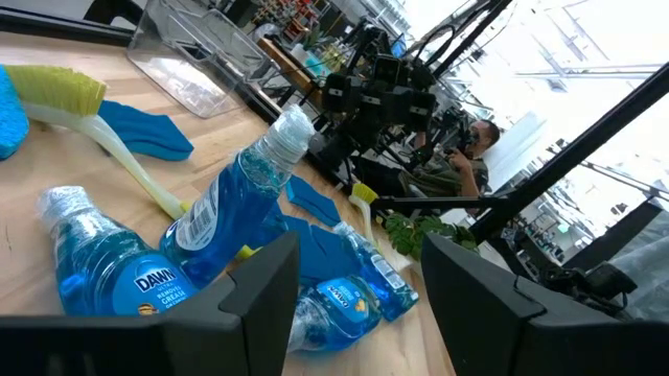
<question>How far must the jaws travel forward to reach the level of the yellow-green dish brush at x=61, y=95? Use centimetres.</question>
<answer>20.0</answer>
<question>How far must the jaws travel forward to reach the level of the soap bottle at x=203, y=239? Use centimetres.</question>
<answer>12.6</answer>
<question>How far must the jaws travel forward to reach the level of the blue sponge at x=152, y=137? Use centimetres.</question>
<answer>28.3</answer>
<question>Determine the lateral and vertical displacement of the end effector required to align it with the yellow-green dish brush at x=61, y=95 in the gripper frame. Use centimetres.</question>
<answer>left: 24.7, up: 3.5</answer>
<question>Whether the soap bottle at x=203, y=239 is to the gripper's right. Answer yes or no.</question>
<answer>No</answer>
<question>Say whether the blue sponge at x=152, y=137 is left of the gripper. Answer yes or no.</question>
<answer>Yes</answer>
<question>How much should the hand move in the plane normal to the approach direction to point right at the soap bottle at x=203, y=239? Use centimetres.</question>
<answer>left: 10.9, down: 6.3</answer>
